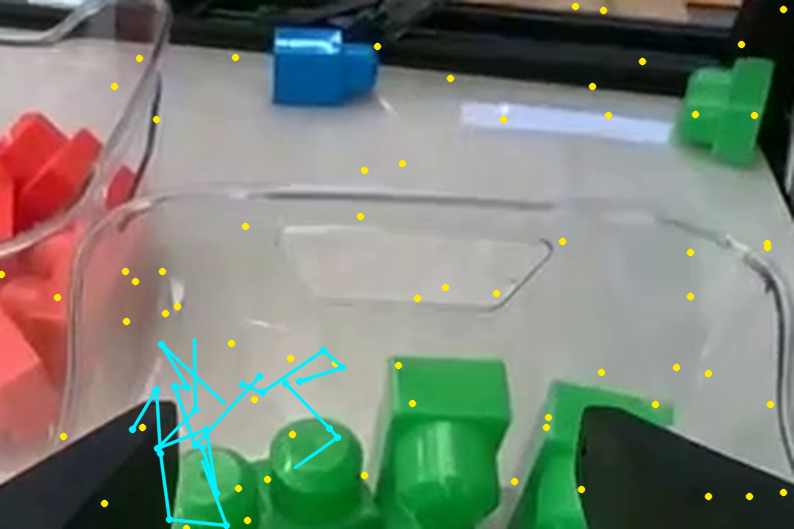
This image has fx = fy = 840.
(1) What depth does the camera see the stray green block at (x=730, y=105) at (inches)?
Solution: 17.0 inches
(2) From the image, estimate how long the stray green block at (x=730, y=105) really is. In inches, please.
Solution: 2.1 inches
